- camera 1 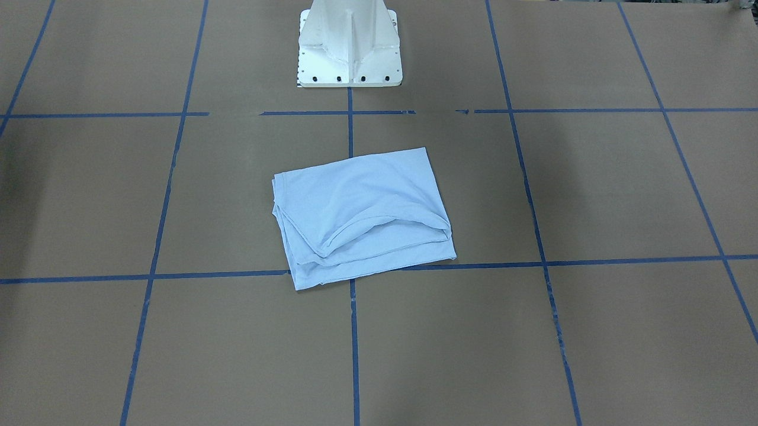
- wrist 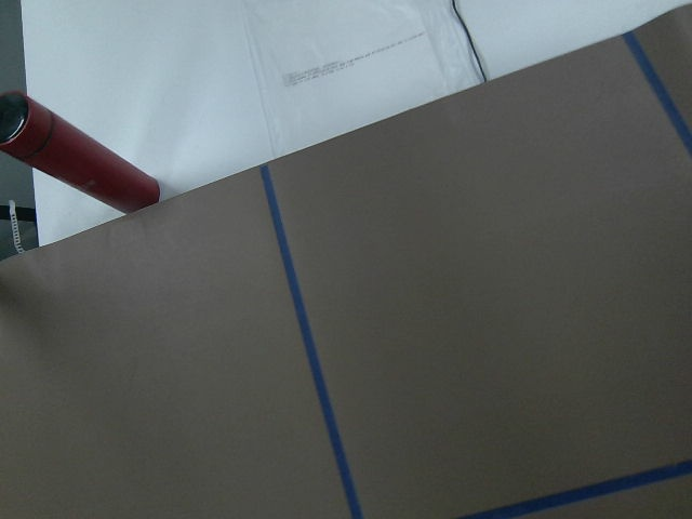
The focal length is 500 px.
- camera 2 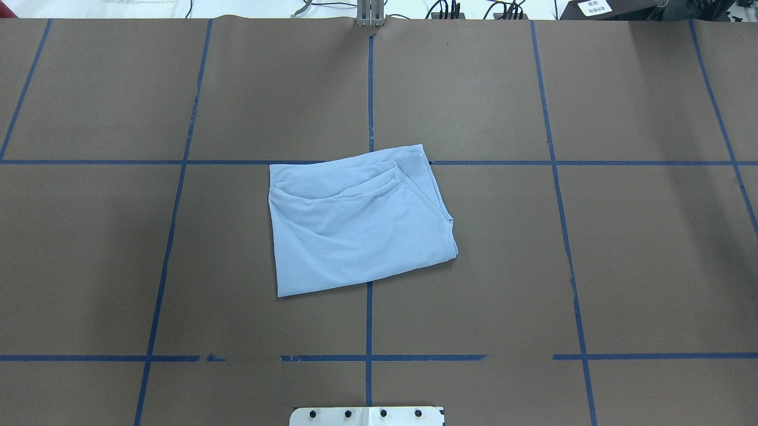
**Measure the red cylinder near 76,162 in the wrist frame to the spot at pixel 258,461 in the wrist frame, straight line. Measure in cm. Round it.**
roughly 38 cm

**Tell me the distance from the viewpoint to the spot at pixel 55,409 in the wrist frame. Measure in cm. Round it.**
roughly 55 cm

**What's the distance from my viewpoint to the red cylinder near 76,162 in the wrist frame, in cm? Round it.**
roughly 56 cm

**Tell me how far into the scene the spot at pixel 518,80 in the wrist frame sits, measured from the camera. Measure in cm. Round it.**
roughly 51 cm

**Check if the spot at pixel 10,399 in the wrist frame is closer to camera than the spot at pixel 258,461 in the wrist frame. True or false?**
false

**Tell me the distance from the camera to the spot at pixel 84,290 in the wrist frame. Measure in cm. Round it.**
roughly 57 cm

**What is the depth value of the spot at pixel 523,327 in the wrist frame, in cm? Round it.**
roughly 46 cm

